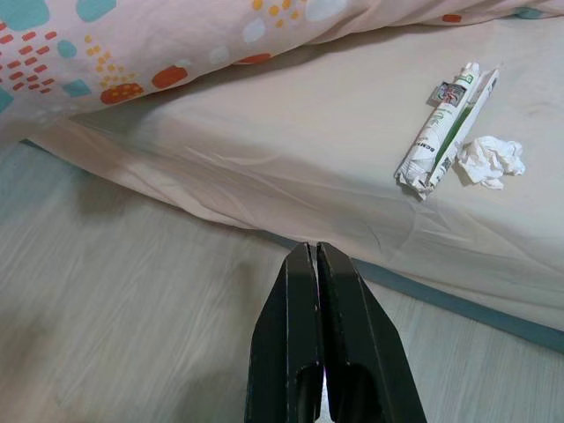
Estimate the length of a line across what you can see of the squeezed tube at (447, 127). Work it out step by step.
Actual size: about 3.5 cm
Opposite edges: (428, 117), (465, 137)
Size in the image = sqrt((465 - 428)^2 + (137 - 117)^2) = 42 px
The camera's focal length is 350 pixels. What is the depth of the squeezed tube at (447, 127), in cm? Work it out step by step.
Distance from the camera = focal length * actual size / size in the image = 350 * 3.5 / 42 = 29.2 cm
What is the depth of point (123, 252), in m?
0.757
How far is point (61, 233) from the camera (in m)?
0.794
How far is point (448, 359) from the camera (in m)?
0.644
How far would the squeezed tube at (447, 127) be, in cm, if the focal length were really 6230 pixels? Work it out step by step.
Distance from the camera = focal length * actual size / size in the image = 6230 * 3.5 / 42 = 519.2 cm
